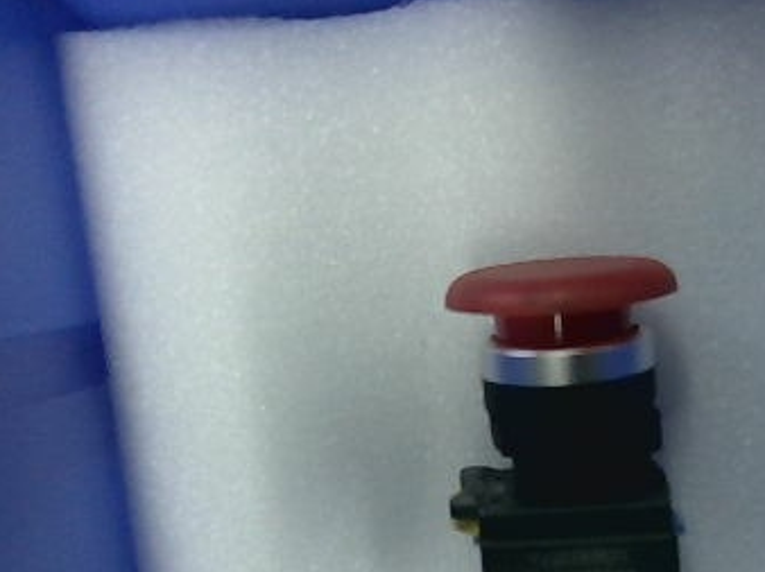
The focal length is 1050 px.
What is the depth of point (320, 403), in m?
0.199
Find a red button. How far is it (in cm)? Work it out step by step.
Position in the image: (548, 301)
Edges: (449, 309), (657, 297)
Size in the image = √((657 - 449)² + (309 - 297)²) = 208 px
Real size ≈ 3.3 cm
Depth = focal length × real size / size in the image = 1050 × 3.3 / 208 = 16.7 cm
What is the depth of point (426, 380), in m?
0.198
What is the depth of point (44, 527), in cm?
17.6
